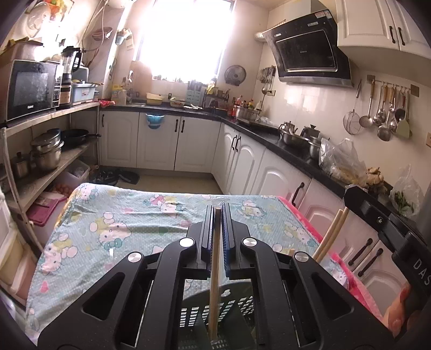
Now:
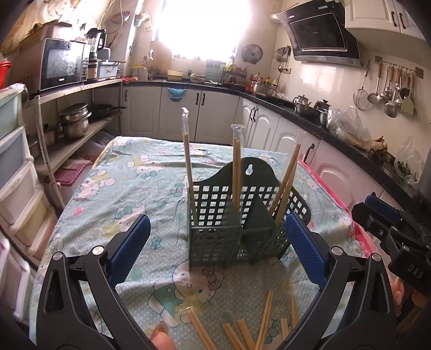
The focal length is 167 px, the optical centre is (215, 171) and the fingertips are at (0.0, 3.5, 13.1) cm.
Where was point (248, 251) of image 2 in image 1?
[228, 340]
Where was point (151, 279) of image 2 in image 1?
out of view
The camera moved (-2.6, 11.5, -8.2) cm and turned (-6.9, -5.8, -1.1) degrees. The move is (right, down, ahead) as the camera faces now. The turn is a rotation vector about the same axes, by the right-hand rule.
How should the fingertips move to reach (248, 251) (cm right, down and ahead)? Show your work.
In image 1: (228, 340)
Lens distortion: too large to triangulate
Depth by eye ≈ 23.8 cm
Right of the camera ≈ 5.3 cm
Down from the camera ≈ 12.6 cm
Offset = (right, down, depth) − fingertips = (5.3, 12.6, 23.8) − (0.0, 3.5, 13.1) = (5.3, 9.1, 10.7) cm
Between the fingers? no
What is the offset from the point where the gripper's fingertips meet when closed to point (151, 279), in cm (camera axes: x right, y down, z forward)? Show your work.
In image 1: out of view, so can't triangulate
Depth by eye ≈ 19.7 cm
Right of the camera ≈ -9.5 cm
Down from the camera ≈ 16.1 cm
Offset = (right, down, depth) − fingertips = (-9.5, 16.1, 19.7) − (0.0, 3.5, 13.1) = (-9.5, 12.6, 6.6) cm
Between the fingers? no
